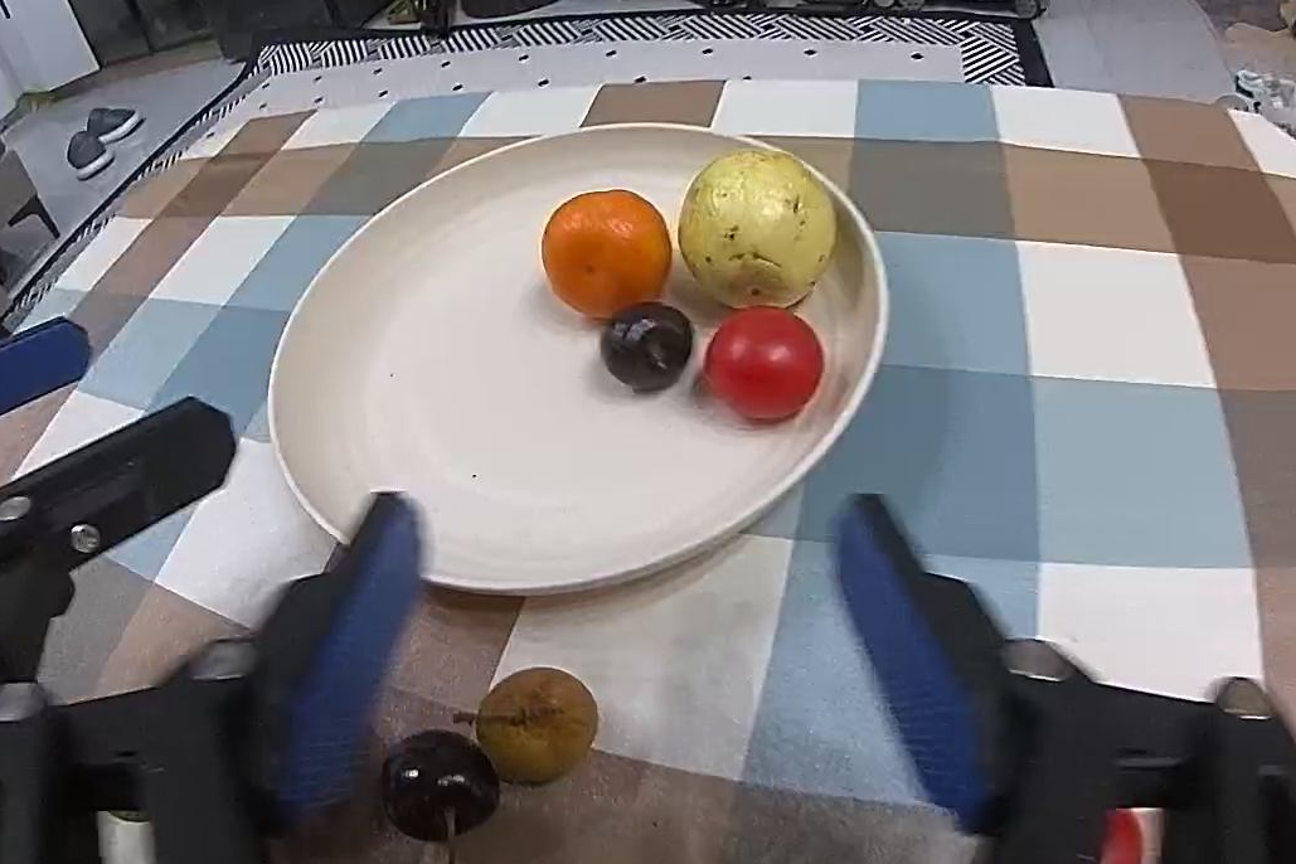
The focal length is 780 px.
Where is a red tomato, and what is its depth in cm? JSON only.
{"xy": [763, 363], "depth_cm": 22.5}
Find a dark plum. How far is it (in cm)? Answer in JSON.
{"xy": [646, 344], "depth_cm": 24.3}
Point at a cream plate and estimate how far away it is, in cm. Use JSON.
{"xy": [442, 442], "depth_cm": 26.3}
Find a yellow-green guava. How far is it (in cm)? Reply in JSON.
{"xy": [760, 228], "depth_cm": 24.5}
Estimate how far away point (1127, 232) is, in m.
0.274
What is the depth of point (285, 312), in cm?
33.8
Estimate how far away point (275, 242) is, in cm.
38.7
